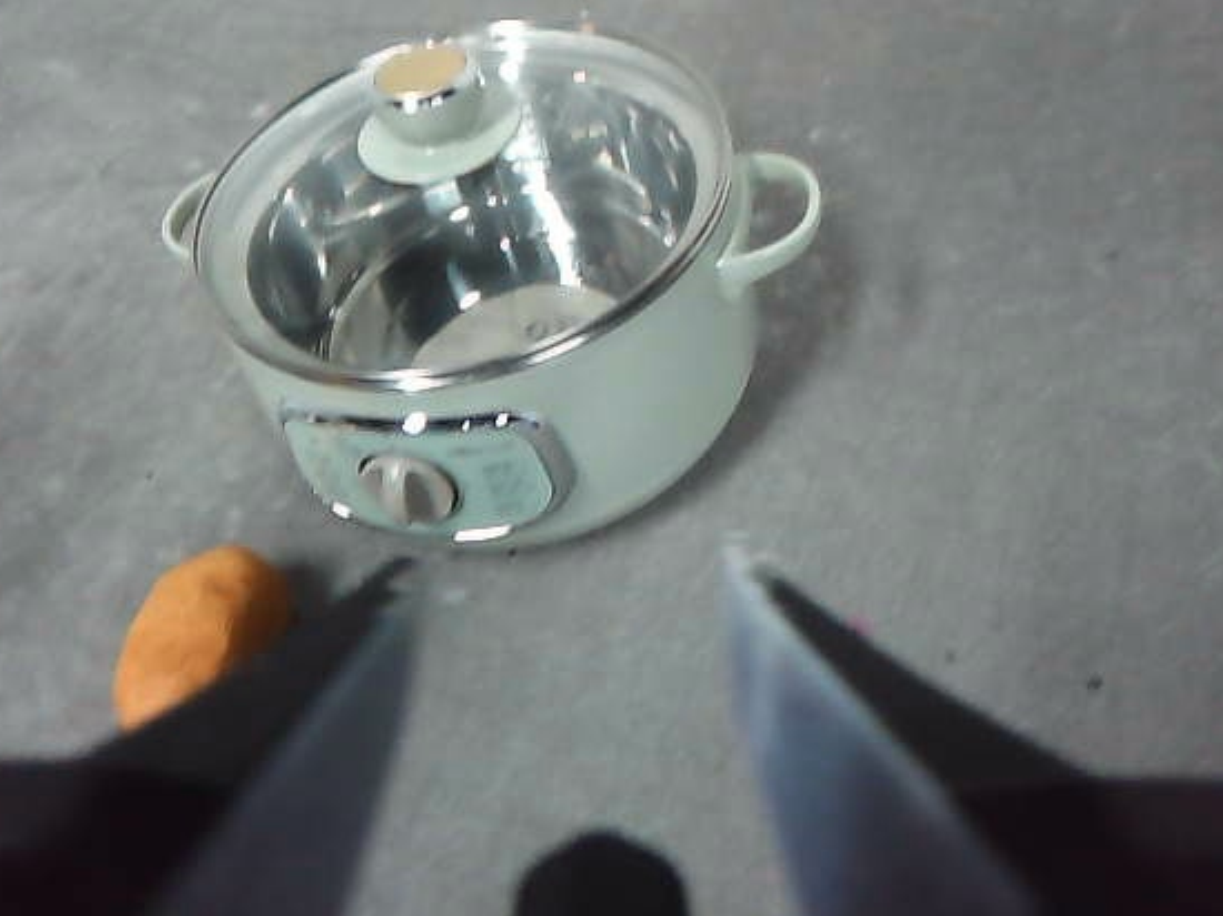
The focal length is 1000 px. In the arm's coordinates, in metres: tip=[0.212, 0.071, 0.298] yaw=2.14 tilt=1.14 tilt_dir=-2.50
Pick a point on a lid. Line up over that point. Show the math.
Lid: pixel (465, 207)
Going straight down, the gripper lands: below the image
Gap right in the image ≈ -0.099 m
Gap up in the image ≈ 0.377 m
Image right, in the arm's axes = (cos(yaw), sin(yaw)) = (cos(2.14), sin(2.14)) = (-0.539, 0.842)
Image up, in the arm's axes = (-sin(yaw), cos(yaw)) = (-0.842, -0.539)
Move = gap right × image right + gap up × image up = -0.099 × (-0.539, 0.842) + 0.377 × (-0.842, -0.539) = (-0.264, -0.287) m
Goal = tip + move = (0.212, 0.071) + (-0.264, -0.287) = (-0.052, -0.216) m
Distance to move = √((-0.264)² + (-0.287)²) = 0.390 m
Lined up to begin with (within 0.02 m)? 0.390 ≥ 0.02, so no
